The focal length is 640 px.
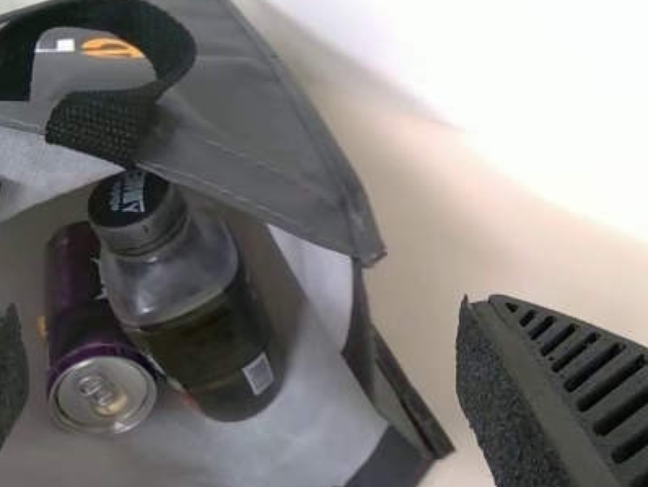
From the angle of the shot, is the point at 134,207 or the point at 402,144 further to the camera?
the point at 402,144

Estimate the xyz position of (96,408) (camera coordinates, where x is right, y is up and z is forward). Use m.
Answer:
(-0.120, -0.087, 0.328)

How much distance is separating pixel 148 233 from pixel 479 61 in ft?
0.90

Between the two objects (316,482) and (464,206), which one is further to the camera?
(464,206)

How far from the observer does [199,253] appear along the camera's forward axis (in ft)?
0.94

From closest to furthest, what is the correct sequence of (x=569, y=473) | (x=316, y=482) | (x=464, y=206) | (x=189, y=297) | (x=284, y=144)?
(x=569, y=473) < (x=284, y=144) < (x=189, y=297) < (x=316, y=482) < (x=464, y=206)

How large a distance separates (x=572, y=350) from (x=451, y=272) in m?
0.32

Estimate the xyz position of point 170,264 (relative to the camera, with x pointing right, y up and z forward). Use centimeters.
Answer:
(-6.8, -0.9, 28.0)

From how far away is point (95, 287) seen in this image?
0.36m

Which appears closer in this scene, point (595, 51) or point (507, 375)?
point (507, 375)

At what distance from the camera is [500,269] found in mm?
407

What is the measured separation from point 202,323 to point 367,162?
233 millimetres

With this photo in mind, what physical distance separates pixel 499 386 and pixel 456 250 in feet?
1.09

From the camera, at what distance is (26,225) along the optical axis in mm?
461

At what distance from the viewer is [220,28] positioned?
38.3 cm

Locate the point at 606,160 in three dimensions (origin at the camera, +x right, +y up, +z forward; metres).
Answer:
(0.185, 0.054, 0.434)

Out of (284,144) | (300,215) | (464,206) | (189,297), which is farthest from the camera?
(464,206)

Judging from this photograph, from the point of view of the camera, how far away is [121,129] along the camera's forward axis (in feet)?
0.65

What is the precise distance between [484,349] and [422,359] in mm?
280

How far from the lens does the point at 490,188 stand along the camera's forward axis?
1.478ft

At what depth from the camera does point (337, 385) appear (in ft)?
1.20

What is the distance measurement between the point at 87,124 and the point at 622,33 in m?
0.30

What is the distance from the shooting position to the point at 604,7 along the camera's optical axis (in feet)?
1.19
